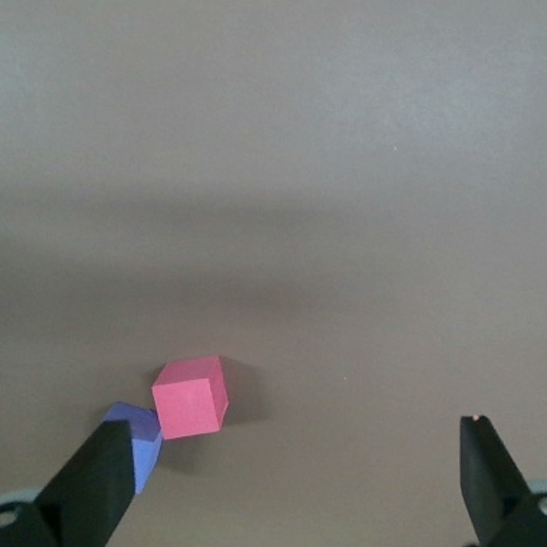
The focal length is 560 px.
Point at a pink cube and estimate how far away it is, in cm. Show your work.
Position in the image: (189, 389)
Opposite edges: (184, 359), (196, 433)
Size in the image = sqrt((196 - 184)**2 + (433 - 359)**2) = 75 px
Actual size ~ 8.0 cm
Depth = focal length * actual size / size in the image = 560 * 8.0 / 75 = 59.7 cm
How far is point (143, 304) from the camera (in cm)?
60.6
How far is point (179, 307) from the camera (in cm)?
60.6
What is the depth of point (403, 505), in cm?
64.0
